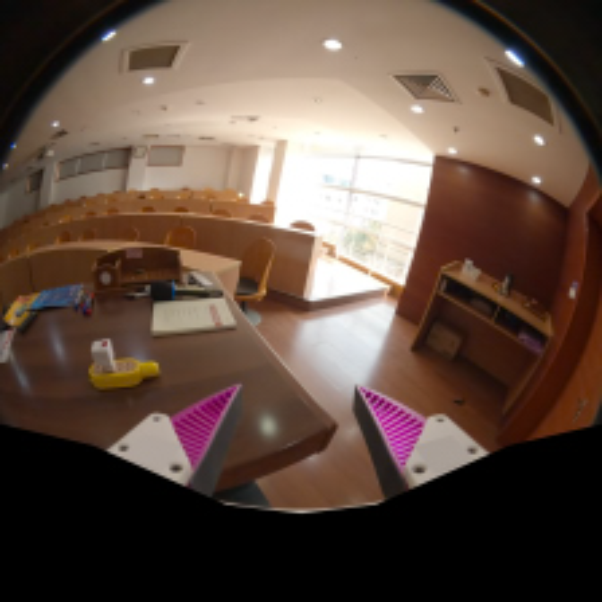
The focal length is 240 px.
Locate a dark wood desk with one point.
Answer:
(229, 377)

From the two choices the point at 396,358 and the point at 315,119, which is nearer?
the point at 396,358

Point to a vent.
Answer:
(154, 55)

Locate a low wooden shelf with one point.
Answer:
[485,323]

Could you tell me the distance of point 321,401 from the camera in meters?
1.666

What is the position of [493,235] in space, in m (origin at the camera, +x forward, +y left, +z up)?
(2.124, -2.433, 0.824)

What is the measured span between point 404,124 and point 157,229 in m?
3.310

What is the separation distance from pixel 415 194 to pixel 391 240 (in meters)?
1.000

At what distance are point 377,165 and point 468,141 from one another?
8.822 ft

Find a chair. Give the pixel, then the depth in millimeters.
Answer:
(256,275), 2393 millimeters

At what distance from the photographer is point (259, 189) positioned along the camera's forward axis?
6104 millimetres

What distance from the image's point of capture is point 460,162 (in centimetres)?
219.4

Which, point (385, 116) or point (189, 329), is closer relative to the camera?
point (189, 329)

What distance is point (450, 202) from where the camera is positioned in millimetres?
2513

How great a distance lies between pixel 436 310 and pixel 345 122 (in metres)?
2.771

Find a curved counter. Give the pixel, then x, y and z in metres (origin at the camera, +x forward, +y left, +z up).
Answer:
(162,237), at (2.662, 1.849, 0.830)

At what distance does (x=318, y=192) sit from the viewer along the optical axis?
17.250 ft

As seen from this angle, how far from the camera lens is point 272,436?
373 millimetres

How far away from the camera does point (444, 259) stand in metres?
2.754

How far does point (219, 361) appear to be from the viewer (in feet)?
1.743

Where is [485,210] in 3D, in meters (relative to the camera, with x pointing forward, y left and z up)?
(2.136, -2.363, 1.147)

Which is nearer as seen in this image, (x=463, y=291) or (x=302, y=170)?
(x=463, y=291)
